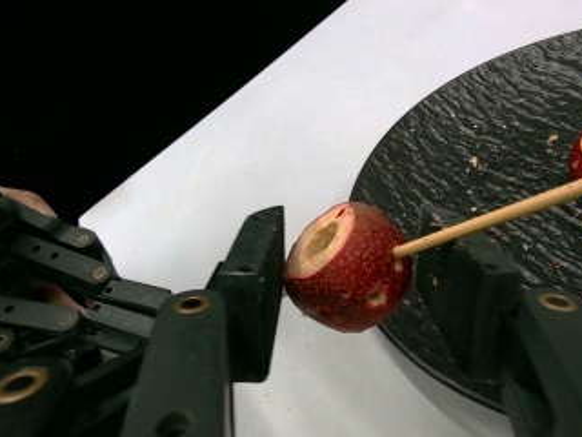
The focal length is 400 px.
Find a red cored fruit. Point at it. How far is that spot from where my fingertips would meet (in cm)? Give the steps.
Where the fingertips would meet: pixel (354, 241), depth ≈ 11.2 cm
Red cored fruit: pixel (346, 277), depth ≈ 8.8 cm
Ahead = object depth − fingertip depth = 8.8 − 11.2 = -2.4 cm
Right of the fingertips ≈ -0.4 cm
Down from the fingertips ≈ 0.7 cm
Distance = √(ahead² + right² + down²) = √((-2.4)² + (-0.4)² + 0.7²) = 2.5 cm
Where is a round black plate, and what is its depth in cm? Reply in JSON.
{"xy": [470, 155], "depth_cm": 21.2}
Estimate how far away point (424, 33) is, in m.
0.357
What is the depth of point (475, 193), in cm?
19.5
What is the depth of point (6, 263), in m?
0.175
